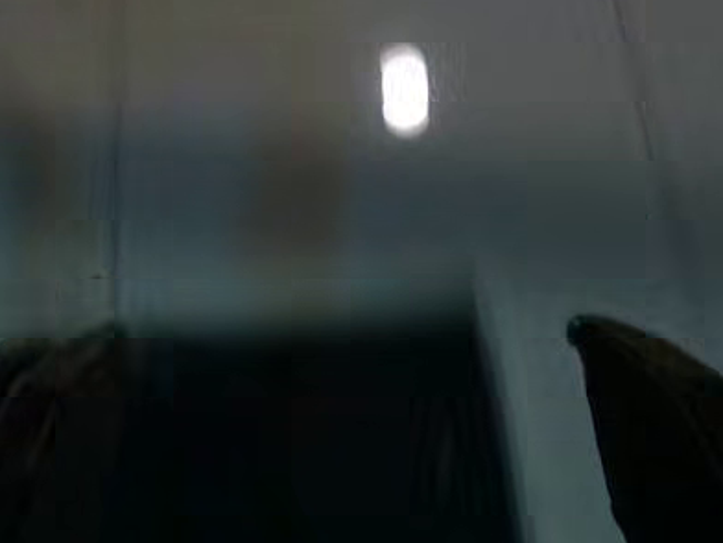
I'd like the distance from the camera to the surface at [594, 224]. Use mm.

824 mm.

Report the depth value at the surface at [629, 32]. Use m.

0.90 m.

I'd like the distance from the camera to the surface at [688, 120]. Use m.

0.87 m.

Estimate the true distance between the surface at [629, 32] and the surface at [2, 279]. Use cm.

78 cm.

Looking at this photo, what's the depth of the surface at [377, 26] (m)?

0.91 m.

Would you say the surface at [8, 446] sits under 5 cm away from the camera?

No.

